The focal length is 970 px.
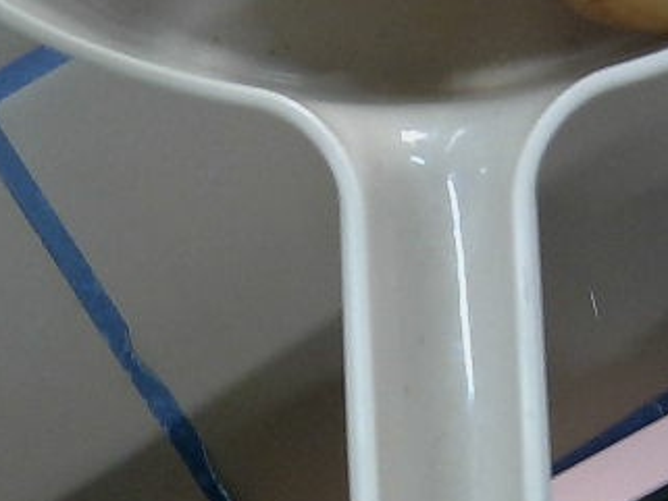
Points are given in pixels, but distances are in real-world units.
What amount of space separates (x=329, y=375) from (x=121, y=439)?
86 millimetres

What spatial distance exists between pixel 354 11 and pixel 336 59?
0.034 ft

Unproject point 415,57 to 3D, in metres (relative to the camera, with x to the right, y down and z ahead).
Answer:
(0.016, -0.037, 0.191)

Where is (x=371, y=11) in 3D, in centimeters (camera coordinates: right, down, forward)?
(0.7, -4.6, 19.3)

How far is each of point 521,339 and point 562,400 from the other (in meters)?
0.267

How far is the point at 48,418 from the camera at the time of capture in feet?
1.248

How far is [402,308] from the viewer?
0.451 feet

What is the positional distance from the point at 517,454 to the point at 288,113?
2.30 inches

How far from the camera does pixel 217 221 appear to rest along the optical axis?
1.253 ft

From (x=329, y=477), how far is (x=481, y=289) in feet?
0.866

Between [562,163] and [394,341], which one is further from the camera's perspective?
[562,163]

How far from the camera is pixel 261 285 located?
1.257 feet

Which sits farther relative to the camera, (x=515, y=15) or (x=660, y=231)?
(x=660, y=231)

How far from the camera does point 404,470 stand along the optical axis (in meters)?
0.135

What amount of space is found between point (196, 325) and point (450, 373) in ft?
0.843

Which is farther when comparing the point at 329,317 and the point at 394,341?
the point at 329,317

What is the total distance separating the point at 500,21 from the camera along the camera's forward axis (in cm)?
19.0

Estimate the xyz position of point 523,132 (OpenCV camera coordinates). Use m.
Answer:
(0.027, -0.017, 0.139)

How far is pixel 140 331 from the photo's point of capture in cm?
38.2

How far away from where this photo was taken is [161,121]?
38.1 centimetres

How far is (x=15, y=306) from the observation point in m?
0.380

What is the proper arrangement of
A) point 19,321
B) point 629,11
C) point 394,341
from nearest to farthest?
point 394,341
point 629,11
point 19,321

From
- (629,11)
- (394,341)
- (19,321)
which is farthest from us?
(19,321)
